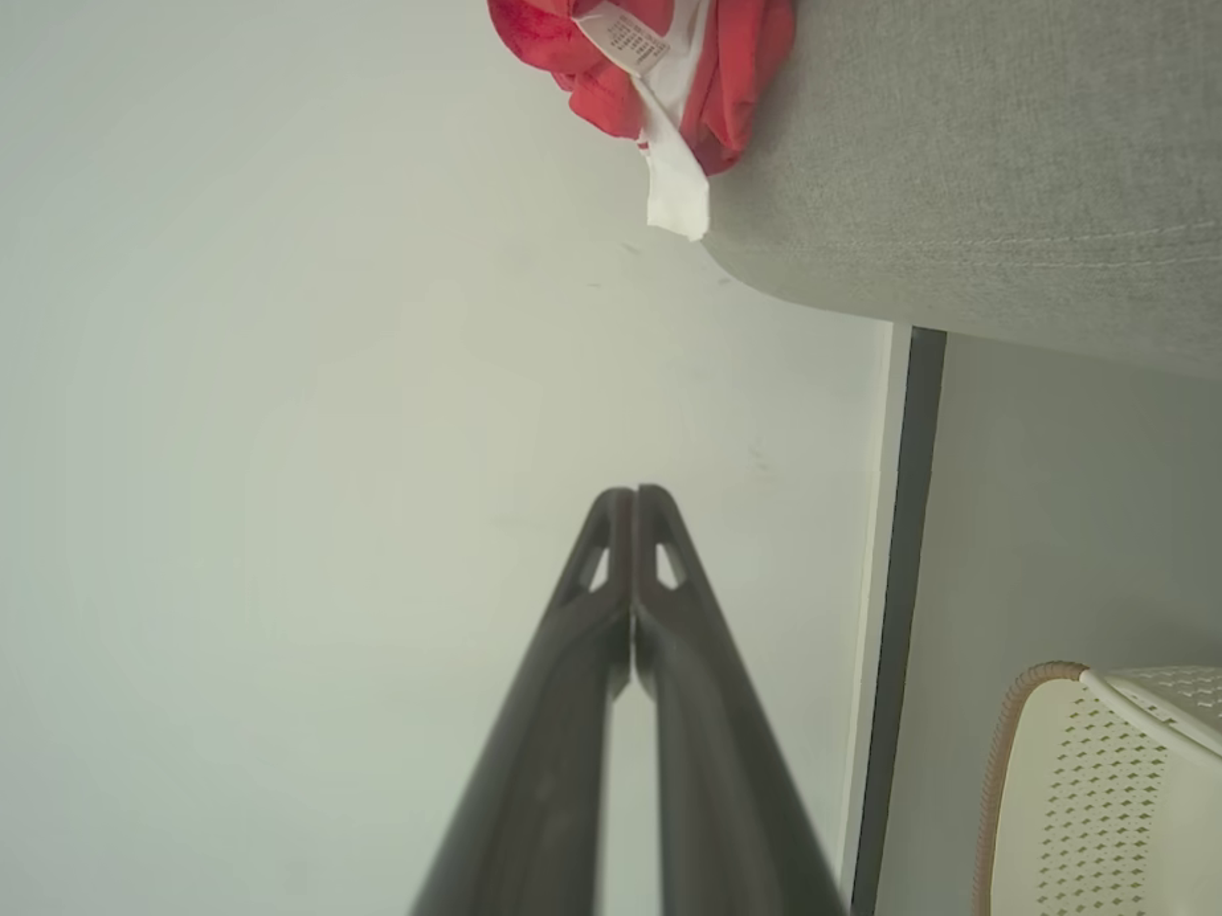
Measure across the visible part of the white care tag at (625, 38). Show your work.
Actual size: about 2.8 cm
Edges: (593, 8), (654, 65)
Apparent size = sqrt((654 - 593)^2 + (65 - 8)^2) = 83 px
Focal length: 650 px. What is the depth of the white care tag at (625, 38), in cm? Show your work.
Distance = focal length * actual size / apparent size = 650 * 2.8 / 83 = 21.9 cm
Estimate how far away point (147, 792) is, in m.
0.626
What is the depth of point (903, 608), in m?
0.719
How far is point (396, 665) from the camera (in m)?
0.649
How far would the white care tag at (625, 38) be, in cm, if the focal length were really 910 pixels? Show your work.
Distance = focal length * actual size / apparent size = 910 * 2.8 / 83 = 30.7 cm
